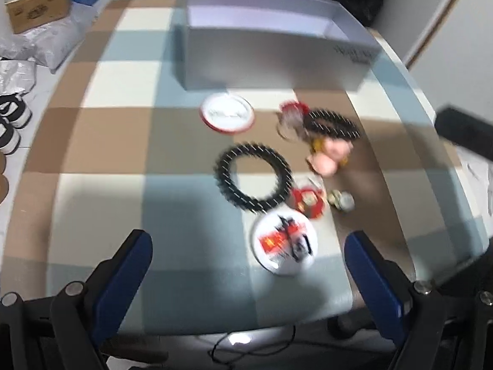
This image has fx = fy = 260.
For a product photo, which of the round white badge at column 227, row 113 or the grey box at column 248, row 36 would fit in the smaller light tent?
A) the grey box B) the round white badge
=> B
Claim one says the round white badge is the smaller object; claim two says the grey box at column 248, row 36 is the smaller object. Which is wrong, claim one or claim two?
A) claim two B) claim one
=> A
